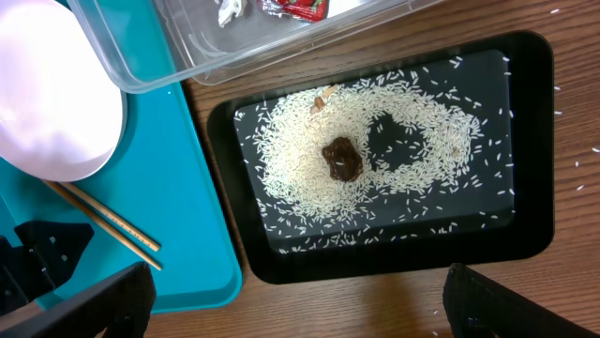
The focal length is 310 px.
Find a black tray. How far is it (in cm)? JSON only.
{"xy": [525, 188], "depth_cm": 27.1}
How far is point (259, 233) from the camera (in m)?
0.332
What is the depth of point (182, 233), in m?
0.351
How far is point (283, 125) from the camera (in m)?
0.291
